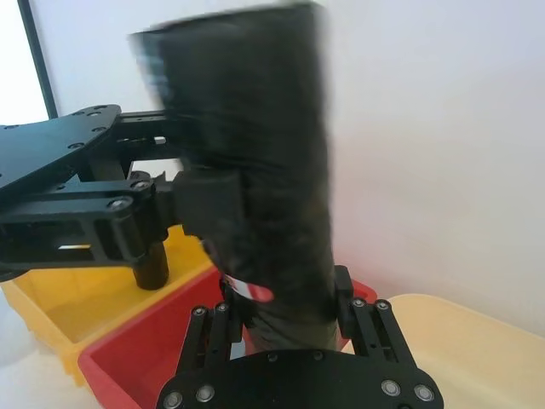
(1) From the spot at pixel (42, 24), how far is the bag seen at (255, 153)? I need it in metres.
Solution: 0.909m
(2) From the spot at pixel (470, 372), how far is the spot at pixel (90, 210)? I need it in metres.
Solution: 0.373m
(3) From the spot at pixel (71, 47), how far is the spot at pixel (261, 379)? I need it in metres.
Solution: 0.825m
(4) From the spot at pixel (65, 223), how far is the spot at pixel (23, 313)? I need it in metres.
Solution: 0.357m
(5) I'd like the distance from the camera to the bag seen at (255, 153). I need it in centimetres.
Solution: 10.1cm
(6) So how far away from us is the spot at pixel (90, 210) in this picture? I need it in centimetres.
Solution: 9.0cm
